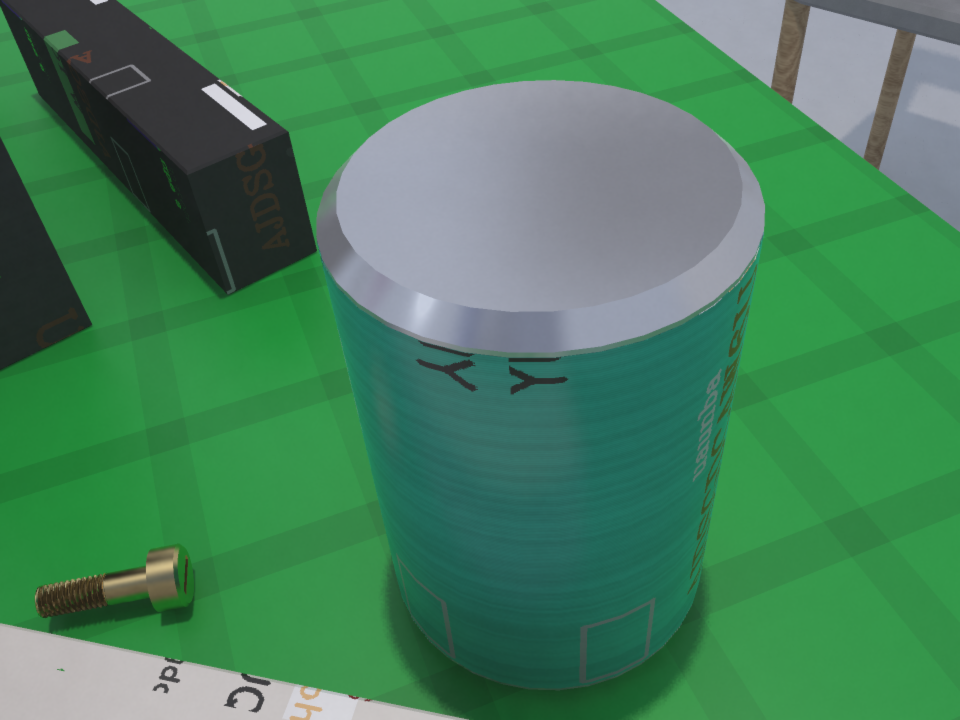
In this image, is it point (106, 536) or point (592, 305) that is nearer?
point (592, 305)

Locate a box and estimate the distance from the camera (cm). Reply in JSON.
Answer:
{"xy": [170, 135], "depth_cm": 29.0}

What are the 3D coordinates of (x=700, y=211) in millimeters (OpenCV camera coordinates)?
(34, -23, 142)

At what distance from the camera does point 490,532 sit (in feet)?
0.526

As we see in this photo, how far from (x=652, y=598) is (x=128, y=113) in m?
0.231

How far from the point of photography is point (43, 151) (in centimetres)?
38.4

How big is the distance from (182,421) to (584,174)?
0.540ft

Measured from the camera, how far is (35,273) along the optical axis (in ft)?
0.917

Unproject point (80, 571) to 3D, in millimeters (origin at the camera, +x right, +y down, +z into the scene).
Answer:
(-102, 54, 234)

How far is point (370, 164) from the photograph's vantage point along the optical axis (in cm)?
15.7

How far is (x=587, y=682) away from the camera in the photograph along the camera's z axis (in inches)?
7.78

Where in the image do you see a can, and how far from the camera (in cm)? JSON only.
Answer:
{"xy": [544, 364], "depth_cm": 12.9}

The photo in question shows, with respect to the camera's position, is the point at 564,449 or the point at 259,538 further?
the point at 259,538

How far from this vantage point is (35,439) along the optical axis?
0.878 ft

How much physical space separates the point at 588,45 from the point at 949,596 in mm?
293

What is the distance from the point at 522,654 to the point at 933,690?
0.294 ft

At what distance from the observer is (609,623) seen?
18.2cm

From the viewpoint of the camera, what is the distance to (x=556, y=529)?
0.515ft
